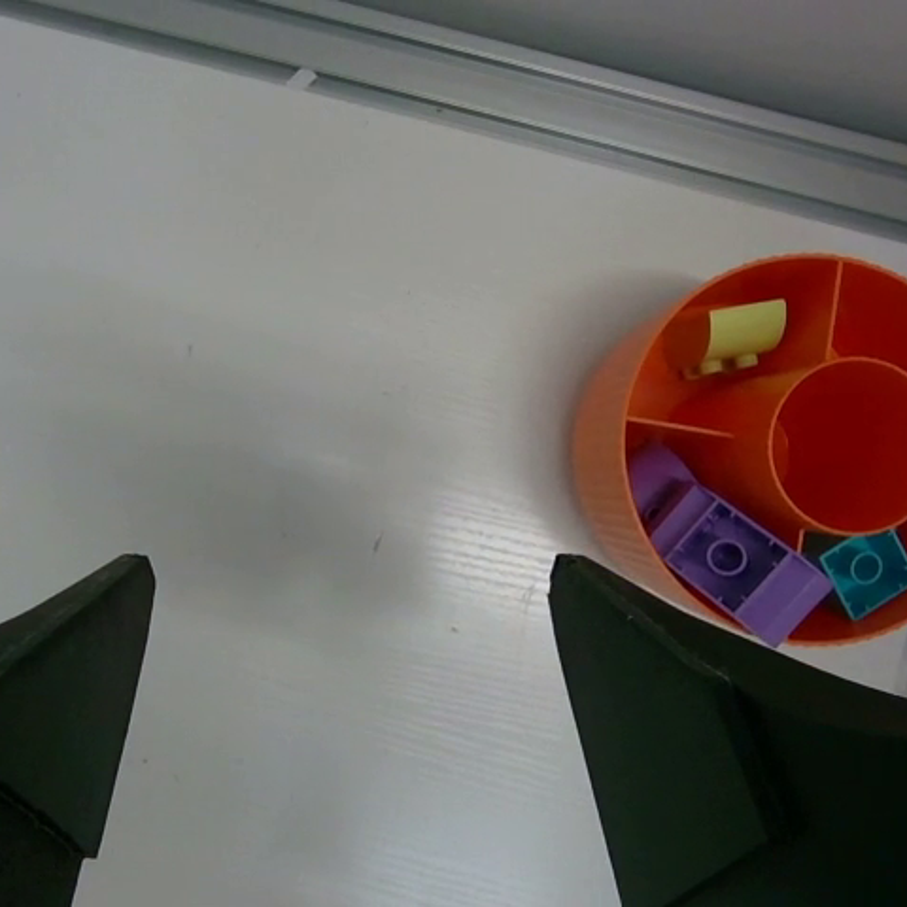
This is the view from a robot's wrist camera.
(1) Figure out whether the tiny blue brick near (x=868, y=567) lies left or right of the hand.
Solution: right
